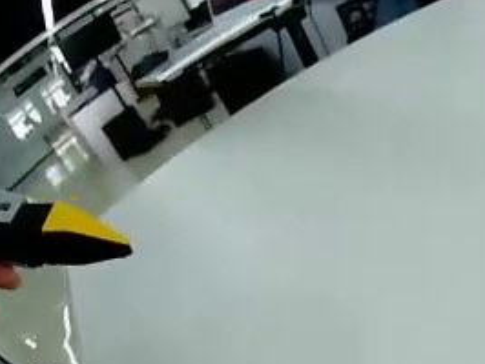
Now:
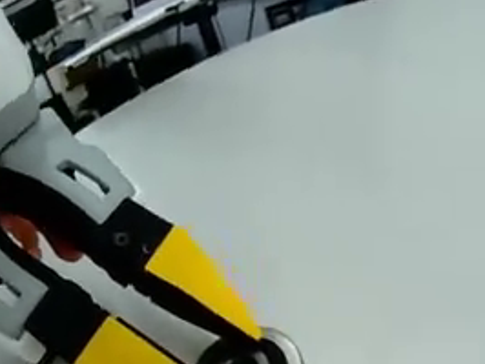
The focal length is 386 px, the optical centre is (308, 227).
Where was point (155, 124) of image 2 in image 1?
[282, 141]
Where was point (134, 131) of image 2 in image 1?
[256, 150]
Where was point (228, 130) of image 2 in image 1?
[380, 148]
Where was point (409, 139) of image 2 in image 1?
out of view
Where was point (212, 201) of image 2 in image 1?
[399, 236]
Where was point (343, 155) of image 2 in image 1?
out of view
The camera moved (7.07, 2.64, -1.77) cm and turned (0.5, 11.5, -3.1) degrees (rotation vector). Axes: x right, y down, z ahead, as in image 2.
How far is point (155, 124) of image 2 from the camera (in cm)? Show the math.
In image 1: (282, 141)
Lens distortion: too large to triangulate
Depth by eye ≈ 39.9 cm
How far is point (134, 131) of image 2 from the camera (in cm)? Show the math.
In image 1: (256, 150)
Lens distortion: too large to triangulate
Depth by eye ≈ 40.2 cm
